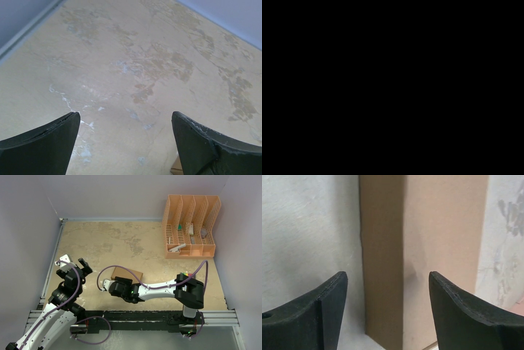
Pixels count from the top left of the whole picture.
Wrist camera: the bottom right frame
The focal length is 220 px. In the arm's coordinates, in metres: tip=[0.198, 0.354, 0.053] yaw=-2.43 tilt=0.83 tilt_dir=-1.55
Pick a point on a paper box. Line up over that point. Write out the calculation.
Paper box: at (423, 230)
Going straight down, the gripper lands at: (357, 258)
Gap right in the image ≈ 0.025 m
Gap up in the image ≈ 0.031 m
Image right, in the arm's axes = (cos(yaw), sin(yaw)) = (cos(-2.43), sin(-2.43)) = (-0.757, -0.653)
Image up, in the arm's axes = (-sin(yaw), cos(yaw)) = (0.653, -0.757)
Move = gap right × image right + gap up × image up = 0.025 × (-0.757, -0.653) + 0.031 × (0.653, -0.757) = (0.001, -0.040) m
Goal = tip + move = (0.198, 0.354) + (0.001, -0.040) = (0.199, 0.314) m
Distance to move = √(0.001² + (-0.040)²) = 0.040 m
Lined up before moving (within 0.02 m)? 0.040 ≥ 0.02, so no
